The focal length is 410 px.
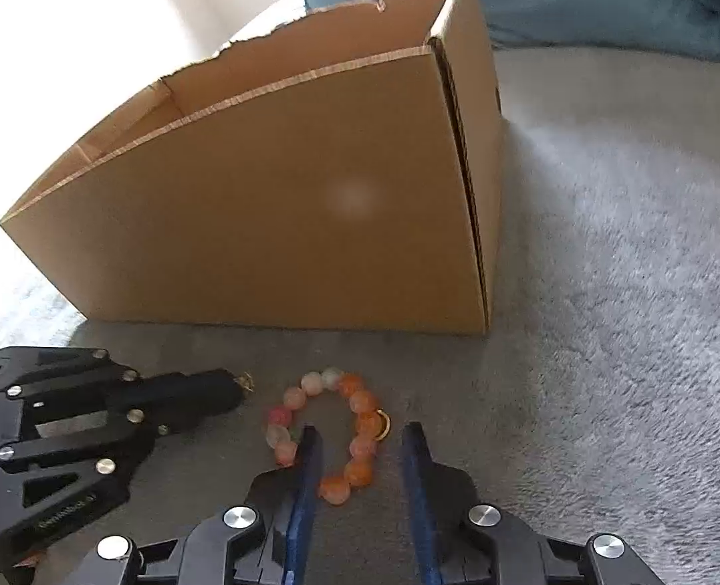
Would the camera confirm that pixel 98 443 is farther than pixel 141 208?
No

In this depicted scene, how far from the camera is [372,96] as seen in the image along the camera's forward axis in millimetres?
91

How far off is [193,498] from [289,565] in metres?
0.100

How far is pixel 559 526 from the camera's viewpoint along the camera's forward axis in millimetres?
93

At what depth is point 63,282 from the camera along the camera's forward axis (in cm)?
23.2

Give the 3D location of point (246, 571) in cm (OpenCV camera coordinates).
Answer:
(-2.2, 5.1, 6.2)

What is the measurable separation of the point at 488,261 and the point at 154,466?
6.68 inches

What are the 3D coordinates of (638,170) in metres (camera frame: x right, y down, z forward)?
(0.161, -0.076, 0.194)

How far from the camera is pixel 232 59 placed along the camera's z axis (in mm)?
300

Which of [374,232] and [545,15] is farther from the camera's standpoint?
[545,15]

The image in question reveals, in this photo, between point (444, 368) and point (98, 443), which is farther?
point (444, 368)

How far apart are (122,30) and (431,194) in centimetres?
200.1

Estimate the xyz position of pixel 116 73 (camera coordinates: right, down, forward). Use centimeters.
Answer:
(-101.6, -96.7, 134.3)

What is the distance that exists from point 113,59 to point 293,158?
186.3 centimetres

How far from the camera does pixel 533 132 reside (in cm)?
25.2

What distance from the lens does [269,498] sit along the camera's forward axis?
8.3 centimetres

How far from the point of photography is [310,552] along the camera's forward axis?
0.363ft

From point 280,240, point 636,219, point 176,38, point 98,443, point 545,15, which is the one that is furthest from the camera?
point 176,38

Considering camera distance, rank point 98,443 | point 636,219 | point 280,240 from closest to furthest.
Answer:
point 98,443
point 280,240
point 636,219

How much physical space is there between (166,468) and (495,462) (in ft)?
0.457

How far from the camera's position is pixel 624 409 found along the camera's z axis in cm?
11.1

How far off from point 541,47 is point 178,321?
1.505 ft

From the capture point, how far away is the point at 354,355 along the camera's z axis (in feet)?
0.555
